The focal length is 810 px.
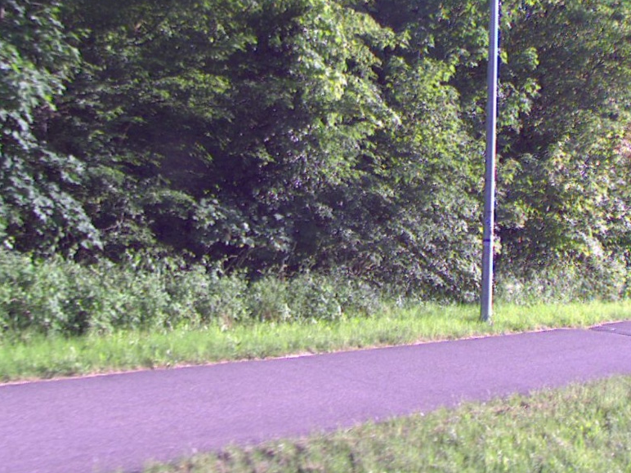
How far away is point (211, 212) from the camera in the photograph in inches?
490

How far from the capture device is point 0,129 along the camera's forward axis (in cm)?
1028

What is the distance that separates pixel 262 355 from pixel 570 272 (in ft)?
35.8

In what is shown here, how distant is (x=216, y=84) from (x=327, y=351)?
6600 mm

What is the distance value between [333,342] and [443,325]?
2523 millimetres

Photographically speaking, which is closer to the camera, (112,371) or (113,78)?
(112,371)

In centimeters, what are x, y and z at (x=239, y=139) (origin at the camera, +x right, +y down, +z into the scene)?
(-120, -145, 1259)

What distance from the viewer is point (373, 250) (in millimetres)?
13132

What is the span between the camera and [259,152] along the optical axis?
12498 mm

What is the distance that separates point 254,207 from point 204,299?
266cm

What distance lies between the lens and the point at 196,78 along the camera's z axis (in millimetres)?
14948

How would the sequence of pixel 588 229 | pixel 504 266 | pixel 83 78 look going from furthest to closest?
pixel 588 229 > pixel 504 266 > pixel 83 78

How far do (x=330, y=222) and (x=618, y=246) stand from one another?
11.1 meters

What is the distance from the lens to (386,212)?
1494cm

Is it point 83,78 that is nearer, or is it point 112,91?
point 83,78

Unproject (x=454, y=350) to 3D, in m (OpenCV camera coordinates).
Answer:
(1.83, 1.46, 10.97)

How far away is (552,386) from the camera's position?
873cm

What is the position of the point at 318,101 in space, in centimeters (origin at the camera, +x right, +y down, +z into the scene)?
(3, -206, 1299)

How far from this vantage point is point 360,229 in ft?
45.3

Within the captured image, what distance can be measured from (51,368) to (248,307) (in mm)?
4207

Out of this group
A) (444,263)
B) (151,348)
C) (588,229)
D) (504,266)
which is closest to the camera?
(151,348)

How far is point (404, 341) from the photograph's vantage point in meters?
11.4

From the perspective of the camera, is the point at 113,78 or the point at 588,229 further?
the point at 588,229
